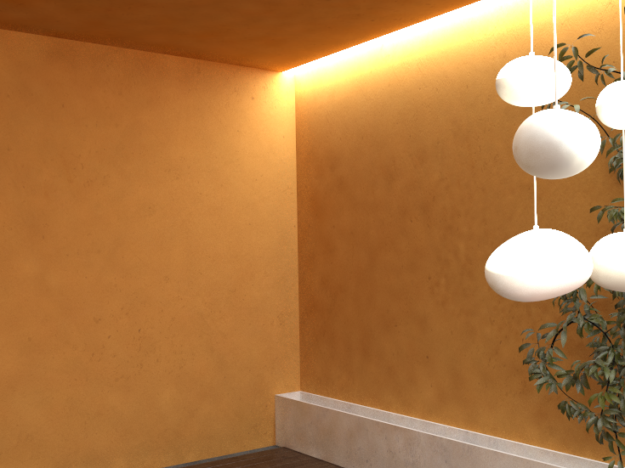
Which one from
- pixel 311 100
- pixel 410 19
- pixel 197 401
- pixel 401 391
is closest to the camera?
pixel 410 19

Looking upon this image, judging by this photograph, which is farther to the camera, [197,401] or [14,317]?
[197,401]

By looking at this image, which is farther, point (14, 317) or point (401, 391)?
point (401, 391)

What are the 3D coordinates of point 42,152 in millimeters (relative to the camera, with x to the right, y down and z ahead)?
(-1777, -538, 4977)

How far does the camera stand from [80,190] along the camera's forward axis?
5.12 metres

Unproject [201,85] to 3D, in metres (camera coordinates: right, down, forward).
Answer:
(-0.83, -1.12, 5.70)

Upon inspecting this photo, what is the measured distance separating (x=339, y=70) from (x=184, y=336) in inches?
91.3

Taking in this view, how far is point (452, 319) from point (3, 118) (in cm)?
315

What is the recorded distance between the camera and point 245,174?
590 cm

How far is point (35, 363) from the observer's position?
16.1 feet

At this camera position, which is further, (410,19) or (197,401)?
(197,401)

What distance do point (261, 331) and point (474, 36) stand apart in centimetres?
275

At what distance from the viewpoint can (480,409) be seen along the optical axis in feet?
15.2

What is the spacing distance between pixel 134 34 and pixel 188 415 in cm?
273

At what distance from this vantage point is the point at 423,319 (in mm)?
5015

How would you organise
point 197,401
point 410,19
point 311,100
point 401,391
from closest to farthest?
point 410,19 < point 401,391 < point 197,401 < point 311,100

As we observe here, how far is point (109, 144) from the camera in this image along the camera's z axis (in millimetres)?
5251

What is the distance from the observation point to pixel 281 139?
611 cm

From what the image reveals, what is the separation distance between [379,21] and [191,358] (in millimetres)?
2738

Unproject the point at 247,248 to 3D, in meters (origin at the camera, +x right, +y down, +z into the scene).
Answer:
(-0.51, 0.11, 5.89)

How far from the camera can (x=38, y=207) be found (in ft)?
16.2

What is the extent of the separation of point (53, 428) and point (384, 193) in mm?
2741

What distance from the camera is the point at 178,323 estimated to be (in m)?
5.52
